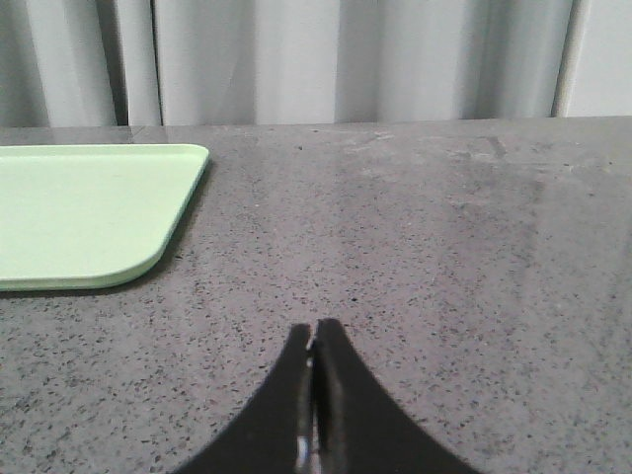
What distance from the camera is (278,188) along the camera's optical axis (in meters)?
0.44

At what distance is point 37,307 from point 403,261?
0.22m

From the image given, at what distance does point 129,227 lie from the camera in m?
0.36

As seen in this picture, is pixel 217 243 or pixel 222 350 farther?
pixel 217 243

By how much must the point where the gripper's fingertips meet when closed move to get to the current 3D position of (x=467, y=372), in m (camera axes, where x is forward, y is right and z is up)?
(0.111, 0.069, -0.037)

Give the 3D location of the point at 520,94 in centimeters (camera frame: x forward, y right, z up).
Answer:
(65.0, 27.6, 17.4)

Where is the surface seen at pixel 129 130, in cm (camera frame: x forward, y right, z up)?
(62.2, -23.3, 12.1)

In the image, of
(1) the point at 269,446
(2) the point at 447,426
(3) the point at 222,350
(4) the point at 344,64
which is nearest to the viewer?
(1) the point at 269,446

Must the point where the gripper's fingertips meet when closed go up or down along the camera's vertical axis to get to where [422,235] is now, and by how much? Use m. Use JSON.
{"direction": "up", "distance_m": 0.025}

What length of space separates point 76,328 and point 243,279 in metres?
0.09

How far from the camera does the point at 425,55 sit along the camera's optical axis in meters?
0.62

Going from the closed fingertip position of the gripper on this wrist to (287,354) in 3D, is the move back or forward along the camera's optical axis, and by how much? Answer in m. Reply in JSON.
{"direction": "back", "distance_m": 0.021}

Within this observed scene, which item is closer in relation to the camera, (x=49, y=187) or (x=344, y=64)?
(x=49, y=187)

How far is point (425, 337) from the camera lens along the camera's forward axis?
9.86 inches

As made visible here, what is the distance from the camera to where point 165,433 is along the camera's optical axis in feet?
0.65

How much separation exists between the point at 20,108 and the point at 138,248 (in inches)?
17.06

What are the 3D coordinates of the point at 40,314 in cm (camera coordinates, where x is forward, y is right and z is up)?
(27.1, -15.0, -4.9)

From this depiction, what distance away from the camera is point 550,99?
0.66 meters

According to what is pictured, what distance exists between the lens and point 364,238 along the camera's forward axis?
0.35m

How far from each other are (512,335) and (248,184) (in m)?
0.27

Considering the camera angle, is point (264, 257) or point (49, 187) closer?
point (264, 257)

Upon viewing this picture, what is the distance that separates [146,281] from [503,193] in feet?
0.99

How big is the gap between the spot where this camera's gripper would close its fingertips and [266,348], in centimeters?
13.3

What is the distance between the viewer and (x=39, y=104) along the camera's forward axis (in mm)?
633

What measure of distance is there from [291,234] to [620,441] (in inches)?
8.96

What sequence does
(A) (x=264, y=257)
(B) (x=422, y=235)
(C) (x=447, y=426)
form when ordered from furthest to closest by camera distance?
(B) (x=422, y=235) → (A) (x=264, y=257) → (C) (x=447, y=426)

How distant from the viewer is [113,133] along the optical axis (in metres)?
0.61
